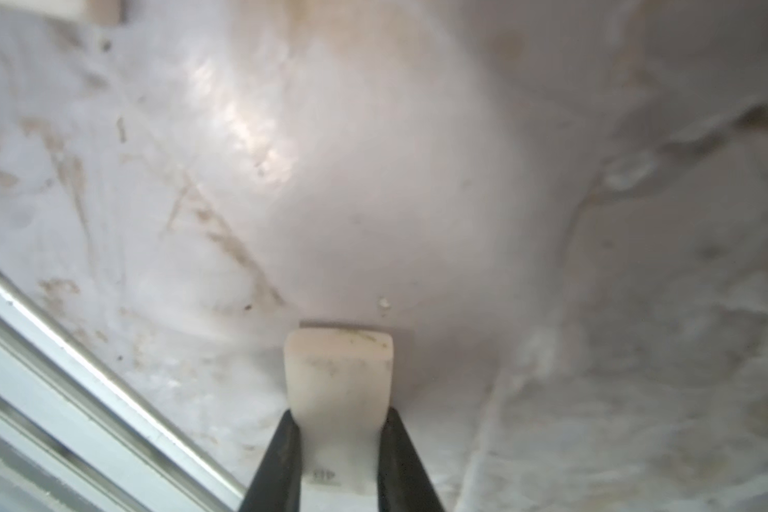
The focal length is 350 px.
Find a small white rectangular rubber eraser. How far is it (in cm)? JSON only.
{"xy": [339, 361], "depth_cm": 8.1}
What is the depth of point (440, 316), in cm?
8.5
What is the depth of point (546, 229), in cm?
7.4
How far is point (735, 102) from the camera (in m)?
0.061
